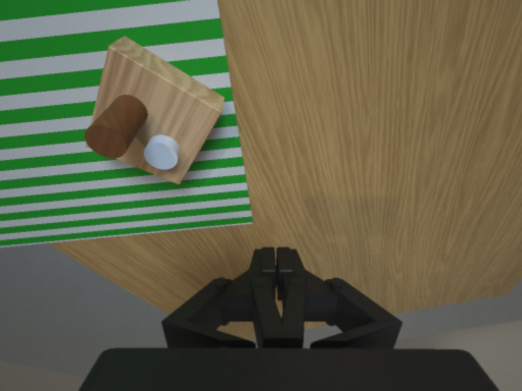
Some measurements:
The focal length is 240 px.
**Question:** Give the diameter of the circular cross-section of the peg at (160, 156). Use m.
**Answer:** 0.018

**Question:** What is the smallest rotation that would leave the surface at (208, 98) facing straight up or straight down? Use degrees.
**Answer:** 89

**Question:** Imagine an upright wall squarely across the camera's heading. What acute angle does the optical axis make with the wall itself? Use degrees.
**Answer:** 44

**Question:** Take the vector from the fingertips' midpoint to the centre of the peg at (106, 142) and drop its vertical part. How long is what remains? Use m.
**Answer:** 0.087

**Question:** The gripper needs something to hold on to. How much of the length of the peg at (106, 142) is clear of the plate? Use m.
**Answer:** 0.032

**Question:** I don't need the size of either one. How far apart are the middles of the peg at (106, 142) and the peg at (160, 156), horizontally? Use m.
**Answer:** 0.026

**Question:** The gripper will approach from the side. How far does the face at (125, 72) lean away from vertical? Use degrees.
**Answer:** 90

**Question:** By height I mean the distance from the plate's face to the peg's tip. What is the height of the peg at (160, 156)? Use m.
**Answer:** 0.008

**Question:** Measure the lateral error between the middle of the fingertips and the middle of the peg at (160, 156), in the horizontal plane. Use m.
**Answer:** 0.066

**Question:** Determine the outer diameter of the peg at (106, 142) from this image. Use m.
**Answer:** 0.016

